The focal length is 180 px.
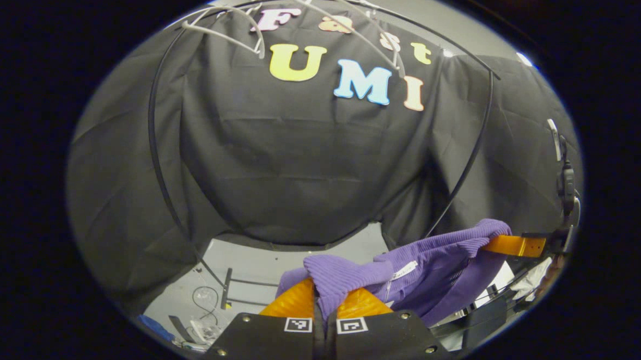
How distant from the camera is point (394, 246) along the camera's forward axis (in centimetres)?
110.7

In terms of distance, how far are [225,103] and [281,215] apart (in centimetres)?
78.6

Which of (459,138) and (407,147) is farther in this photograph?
(407,147)

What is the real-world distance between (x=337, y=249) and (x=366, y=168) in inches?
24.06

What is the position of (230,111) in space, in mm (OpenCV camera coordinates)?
(-467, -410, 753)

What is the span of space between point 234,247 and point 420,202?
1.295m

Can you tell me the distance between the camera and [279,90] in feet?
2.593

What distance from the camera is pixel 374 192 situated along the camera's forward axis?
1.134 meters

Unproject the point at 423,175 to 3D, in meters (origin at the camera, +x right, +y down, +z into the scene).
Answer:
(0.755, -0.047, 1.111)

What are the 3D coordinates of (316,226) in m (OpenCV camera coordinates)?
(-0.024, 0.324, 1.031)

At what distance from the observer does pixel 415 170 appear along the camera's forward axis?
1.130m

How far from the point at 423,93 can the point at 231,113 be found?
123.7 centimetres

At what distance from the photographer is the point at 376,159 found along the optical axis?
102.5 centimetres

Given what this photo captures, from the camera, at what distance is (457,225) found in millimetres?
735

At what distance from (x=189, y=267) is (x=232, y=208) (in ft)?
1.617

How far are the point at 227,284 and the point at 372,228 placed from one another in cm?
112.2

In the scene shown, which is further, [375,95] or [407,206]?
[407,206]

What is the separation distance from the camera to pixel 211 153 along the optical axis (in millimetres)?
785

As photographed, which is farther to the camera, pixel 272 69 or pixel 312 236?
pixel 312 236

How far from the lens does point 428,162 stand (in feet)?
3.451

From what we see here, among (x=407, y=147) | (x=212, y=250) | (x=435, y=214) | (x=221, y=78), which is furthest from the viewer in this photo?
(x=407, y=147)

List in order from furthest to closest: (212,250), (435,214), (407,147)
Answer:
(407,147) > (435,214) > (212,250)

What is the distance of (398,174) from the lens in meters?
1.174
